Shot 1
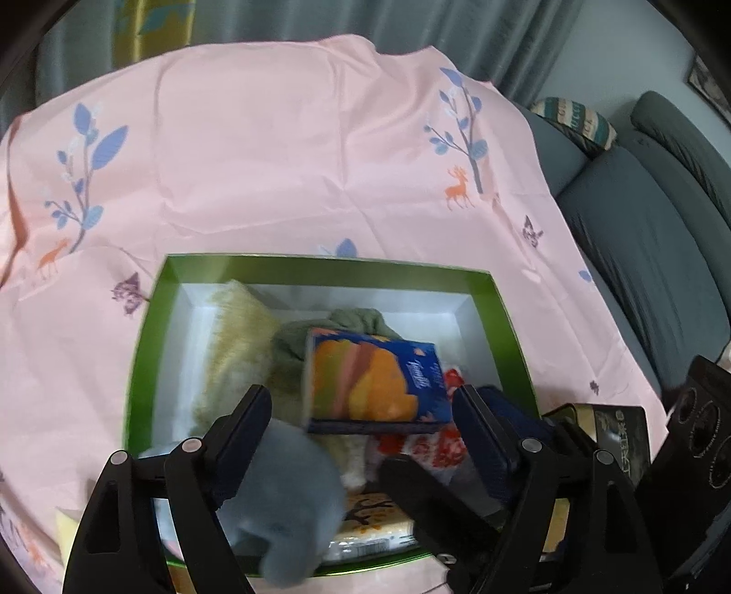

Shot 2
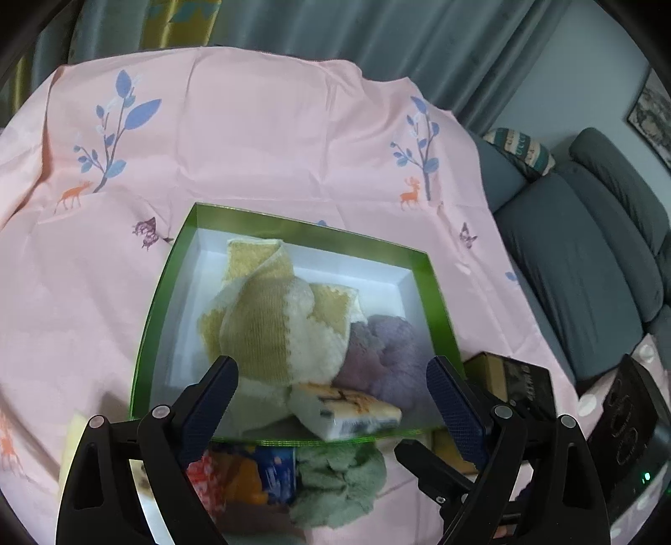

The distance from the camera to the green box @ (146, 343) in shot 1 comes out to 5.4 inches.
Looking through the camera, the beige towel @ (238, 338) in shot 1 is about 6.4 inches away.
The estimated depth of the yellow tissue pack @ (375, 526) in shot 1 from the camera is 4.6 inches.
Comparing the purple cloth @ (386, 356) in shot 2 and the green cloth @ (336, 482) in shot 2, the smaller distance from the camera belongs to the green cloth.
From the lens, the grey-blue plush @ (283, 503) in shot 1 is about 3.5 inches away.
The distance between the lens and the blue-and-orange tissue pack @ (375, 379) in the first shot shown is 5.1 inches.
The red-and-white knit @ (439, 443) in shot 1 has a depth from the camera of 5.7 inches.
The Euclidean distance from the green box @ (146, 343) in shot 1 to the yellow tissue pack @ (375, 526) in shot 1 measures 6.7 inches.
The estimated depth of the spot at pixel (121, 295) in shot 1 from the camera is 7.5 inches.
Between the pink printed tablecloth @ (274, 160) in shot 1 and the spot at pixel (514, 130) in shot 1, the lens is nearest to the pink printed tablecloth @ (274, 160) in shot 1.
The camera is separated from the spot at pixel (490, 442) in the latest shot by 2.3 inches.
